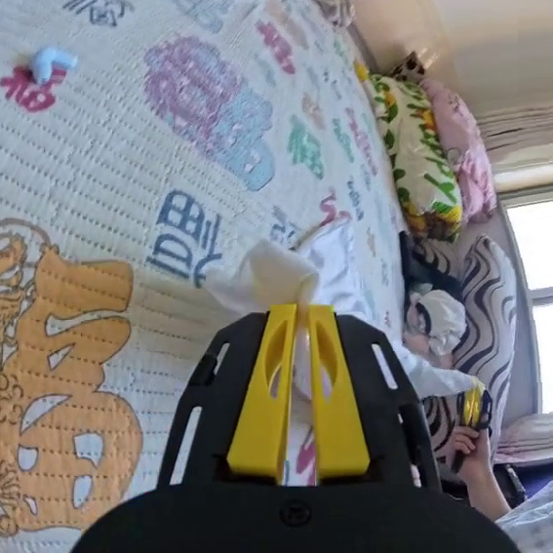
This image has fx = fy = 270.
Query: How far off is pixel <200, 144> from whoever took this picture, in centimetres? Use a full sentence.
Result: The range from the camera to pixel <200, 144> is 22 centimetres.
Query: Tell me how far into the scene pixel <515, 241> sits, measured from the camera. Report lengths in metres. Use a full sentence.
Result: Pixel <515, 241> has a depth from the camera of 1.19 metres.
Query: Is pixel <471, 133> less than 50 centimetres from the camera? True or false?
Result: False.
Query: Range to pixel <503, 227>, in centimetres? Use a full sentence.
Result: The camera is separated from pixel <503, 227> by 120 centimetres.
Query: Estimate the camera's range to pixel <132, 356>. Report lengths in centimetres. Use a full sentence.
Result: Pixel <132, 356> sits 15 centimetres from the camera.
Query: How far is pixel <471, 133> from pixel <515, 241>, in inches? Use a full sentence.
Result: distance from pixel <471, 133> to pixel <515, 241> is roughly 26 inches
